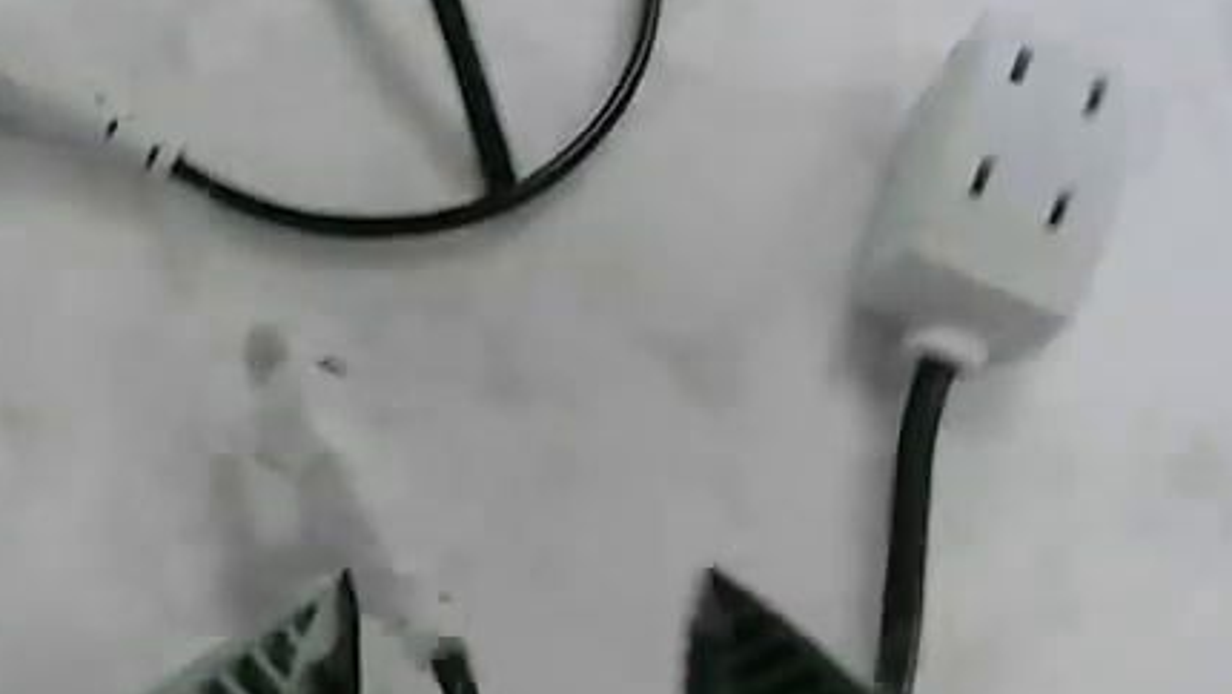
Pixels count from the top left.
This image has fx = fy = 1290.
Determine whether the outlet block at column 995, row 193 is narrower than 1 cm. No
